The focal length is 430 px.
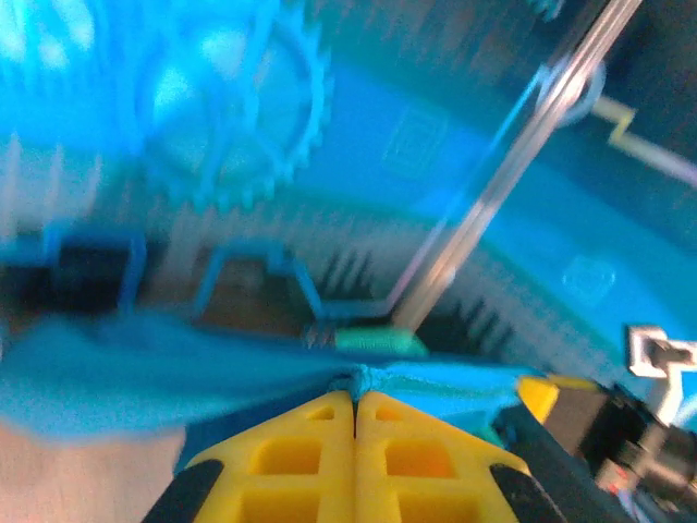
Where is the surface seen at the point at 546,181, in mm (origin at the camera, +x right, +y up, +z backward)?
(397, 160, -847)

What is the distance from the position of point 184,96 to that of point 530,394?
478 mm

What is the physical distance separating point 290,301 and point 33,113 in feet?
1.630

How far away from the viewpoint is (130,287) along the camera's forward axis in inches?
23.63

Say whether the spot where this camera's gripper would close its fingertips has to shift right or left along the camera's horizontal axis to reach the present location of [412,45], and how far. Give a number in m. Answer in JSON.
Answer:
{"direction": "right", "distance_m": 0.090}

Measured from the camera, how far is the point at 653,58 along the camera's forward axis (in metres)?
0.724

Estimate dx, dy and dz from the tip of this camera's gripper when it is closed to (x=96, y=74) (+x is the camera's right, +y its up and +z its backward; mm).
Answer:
(-258, 224, -333)

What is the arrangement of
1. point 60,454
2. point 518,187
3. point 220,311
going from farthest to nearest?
point 518,187 > point 220,311 > point 60,454

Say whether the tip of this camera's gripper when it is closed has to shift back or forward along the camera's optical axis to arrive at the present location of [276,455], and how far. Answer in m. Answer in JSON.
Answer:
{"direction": "back", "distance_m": 0.022}

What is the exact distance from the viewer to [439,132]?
0.742 metres

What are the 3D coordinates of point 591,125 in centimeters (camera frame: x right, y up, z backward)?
(45.8, 25.4, -78.9)

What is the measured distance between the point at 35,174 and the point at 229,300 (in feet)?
1.125

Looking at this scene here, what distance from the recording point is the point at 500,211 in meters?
0.916

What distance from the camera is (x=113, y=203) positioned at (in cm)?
51.5

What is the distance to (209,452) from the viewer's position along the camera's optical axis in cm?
6.6

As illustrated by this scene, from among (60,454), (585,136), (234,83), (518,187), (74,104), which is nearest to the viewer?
(74,104)

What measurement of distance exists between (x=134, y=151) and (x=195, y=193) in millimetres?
96

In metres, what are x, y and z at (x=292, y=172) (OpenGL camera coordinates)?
(-0.083, 0.131, -0.632)

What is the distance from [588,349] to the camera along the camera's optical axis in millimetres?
774

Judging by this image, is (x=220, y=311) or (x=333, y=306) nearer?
(x=220, y=311)

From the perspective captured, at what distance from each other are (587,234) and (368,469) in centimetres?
85.3

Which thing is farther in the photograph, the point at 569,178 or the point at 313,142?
the point at 569,178

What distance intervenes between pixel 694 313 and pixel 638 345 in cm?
44.7

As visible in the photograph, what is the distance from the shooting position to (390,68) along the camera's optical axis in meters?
0.610

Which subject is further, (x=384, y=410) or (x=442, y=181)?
(x=442, y=181)

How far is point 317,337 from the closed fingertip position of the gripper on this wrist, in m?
0.856

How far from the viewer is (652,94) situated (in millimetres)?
722
